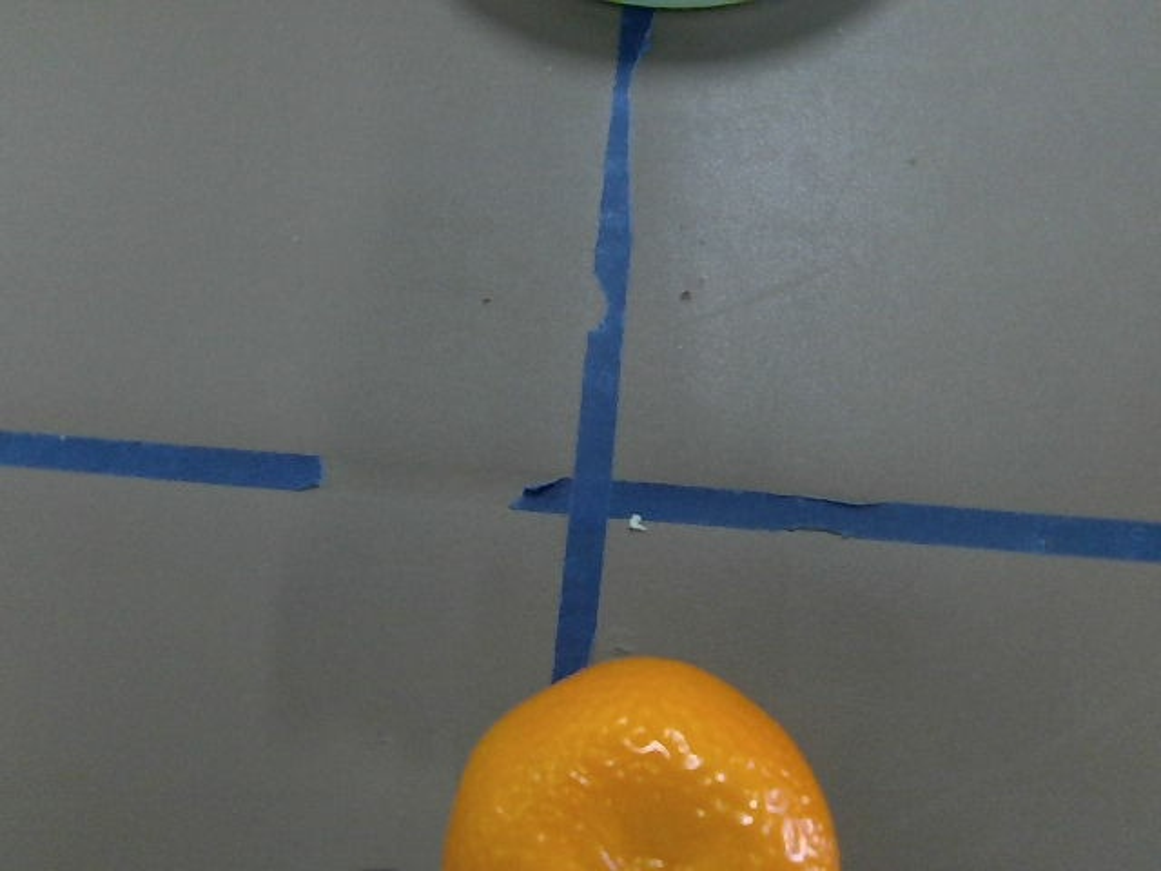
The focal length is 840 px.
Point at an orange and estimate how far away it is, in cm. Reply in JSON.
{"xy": [639, 766], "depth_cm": 15.1}
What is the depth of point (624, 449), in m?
0.218
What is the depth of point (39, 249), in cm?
24.4
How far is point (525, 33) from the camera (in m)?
0.249
